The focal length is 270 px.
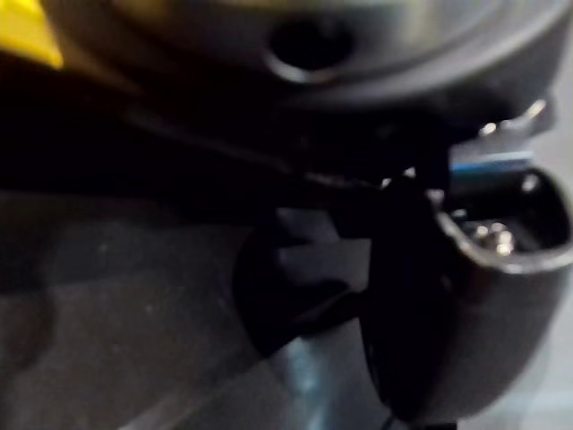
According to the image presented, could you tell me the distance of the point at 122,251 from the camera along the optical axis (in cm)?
9.0

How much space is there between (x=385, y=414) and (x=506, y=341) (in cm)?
13.3

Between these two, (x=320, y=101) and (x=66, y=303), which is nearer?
(x=320, y=101)

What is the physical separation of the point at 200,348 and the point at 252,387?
2.8 centimetres

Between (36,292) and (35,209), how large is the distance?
0.079ft

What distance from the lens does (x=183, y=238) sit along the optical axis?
99 mm

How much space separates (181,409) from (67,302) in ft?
0.170

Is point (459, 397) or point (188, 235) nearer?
point (459, 397)

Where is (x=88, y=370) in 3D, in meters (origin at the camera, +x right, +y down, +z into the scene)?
(-0.063, 0.043, 0.080)

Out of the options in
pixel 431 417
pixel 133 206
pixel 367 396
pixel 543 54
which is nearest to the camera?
pixel 543 54

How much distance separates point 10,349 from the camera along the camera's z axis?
68 mm

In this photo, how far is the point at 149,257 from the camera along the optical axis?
0.306ft

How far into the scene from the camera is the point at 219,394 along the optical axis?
10.1cm

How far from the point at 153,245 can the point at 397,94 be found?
3.47 inches

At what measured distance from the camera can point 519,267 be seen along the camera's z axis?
41 millimetres

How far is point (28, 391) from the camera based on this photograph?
0.225ft

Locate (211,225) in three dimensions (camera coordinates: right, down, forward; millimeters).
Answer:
(-34, -1, 103)

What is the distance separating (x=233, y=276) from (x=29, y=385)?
0.063 metres

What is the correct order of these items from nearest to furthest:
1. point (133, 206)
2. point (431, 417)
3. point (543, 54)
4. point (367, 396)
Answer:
point (543, 54) → point (431, 417) → point (133, 206) → point (367, 396)

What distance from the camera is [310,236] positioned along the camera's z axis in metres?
0.113

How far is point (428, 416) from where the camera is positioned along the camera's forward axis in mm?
65

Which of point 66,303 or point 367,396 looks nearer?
point 66,303

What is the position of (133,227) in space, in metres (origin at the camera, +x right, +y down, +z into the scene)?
(-0.056, -0.001, 0.091)
